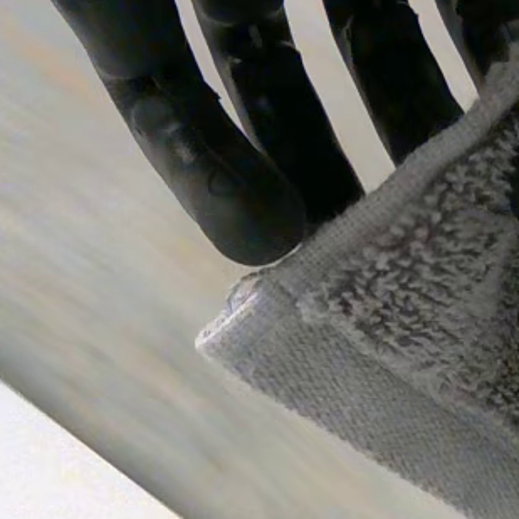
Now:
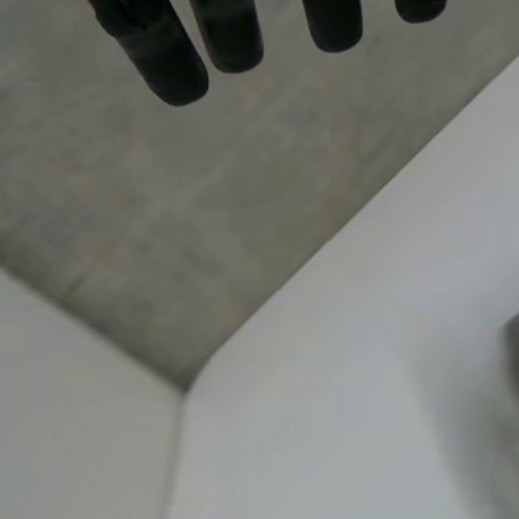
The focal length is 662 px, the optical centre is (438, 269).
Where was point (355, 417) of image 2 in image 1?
out of view
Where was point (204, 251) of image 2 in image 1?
out of view
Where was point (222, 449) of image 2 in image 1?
out of view
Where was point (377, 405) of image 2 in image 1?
out of view
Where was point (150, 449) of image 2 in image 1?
out of view
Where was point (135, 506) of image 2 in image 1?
out of view
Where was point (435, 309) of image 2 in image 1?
out of view
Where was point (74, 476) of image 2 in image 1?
out of view
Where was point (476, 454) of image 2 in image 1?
out of view
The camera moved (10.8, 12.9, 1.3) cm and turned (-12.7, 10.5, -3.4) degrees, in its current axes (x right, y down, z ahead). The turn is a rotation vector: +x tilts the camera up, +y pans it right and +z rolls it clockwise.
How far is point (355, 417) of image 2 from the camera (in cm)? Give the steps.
Same point in image 1: out of view, so can't triangulate
Depth by eye ≈ 38.0 cm
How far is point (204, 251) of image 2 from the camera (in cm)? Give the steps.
Same point in image 1: out of view, so can't triangulate
Depth by eye ≈ 61.3 cm
